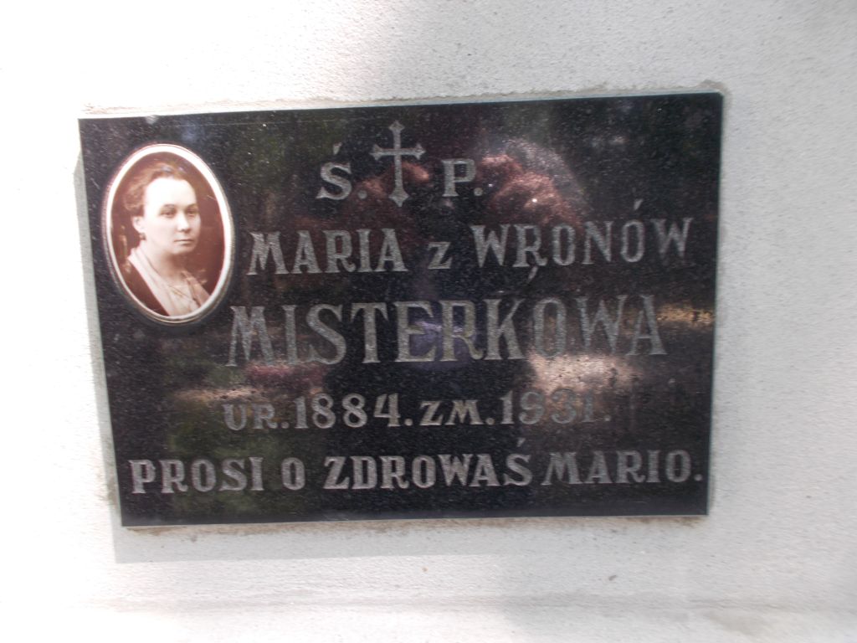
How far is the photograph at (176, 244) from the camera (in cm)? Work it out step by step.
Edges: (168, 143), (168, 323)
Real size ≈ 13.1 cm
Size in pixels = 323 − 143 = 180 px
Focal length ≈ 640 px
Depth = focal length × real size / size in pixels = 640 × 13.1 / 180 = 46.6 cm
